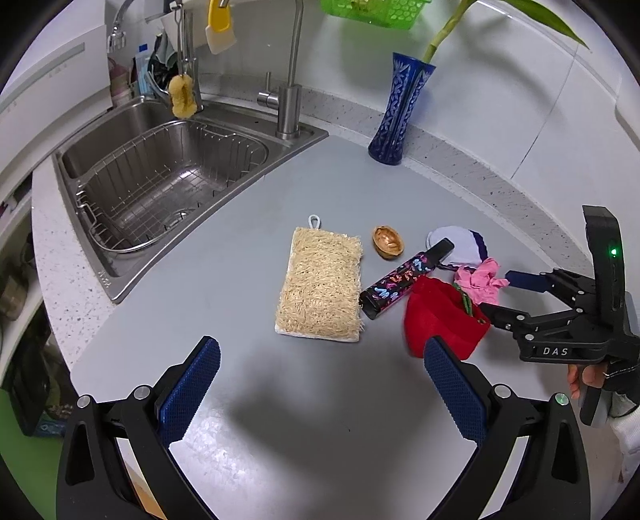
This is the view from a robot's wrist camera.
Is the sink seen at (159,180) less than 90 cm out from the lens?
Yes

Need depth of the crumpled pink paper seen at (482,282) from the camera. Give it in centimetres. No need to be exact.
21 cm

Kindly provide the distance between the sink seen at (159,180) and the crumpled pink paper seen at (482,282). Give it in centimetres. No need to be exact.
61 cm

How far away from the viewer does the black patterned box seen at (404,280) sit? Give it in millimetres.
206 mm

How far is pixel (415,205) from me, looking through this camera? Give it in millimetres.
303 mm

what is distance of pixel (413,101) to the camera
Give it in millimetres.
261 mm

